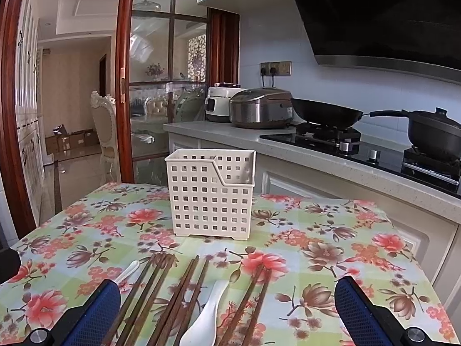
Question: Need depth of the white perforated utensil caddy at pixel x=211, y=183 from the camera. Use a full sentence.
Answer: The estimated depth of the white perforated utensil caddy at pixel x=211, y=183 from the camera is 16.8 in.

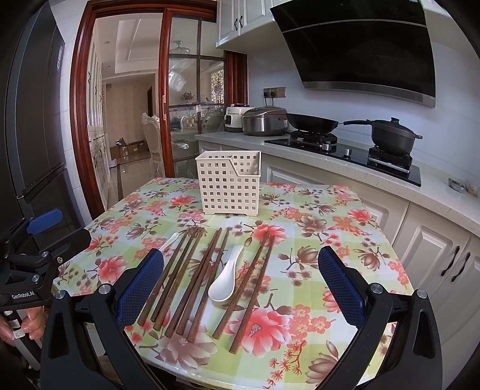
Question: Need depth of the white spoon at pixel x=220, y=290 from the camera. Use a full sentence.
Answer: The estimated depth of the white spoon at pixel x=220, y=290 from the camera is 9.9 in.

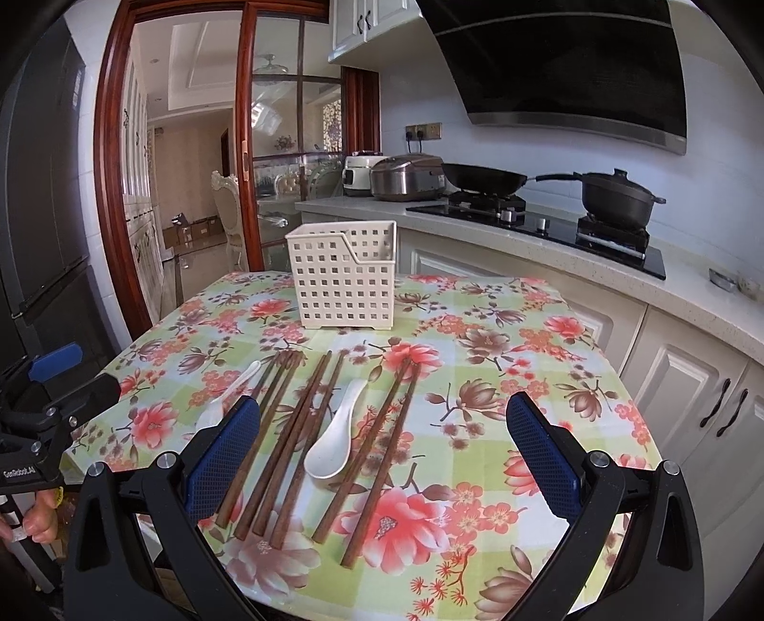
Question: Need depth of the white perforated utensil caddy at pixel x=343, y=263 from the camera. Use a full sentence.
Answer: The estimated depth of the white perforated utensil caddy at pixel x=343, y=263 from the camera is 15.6 in.

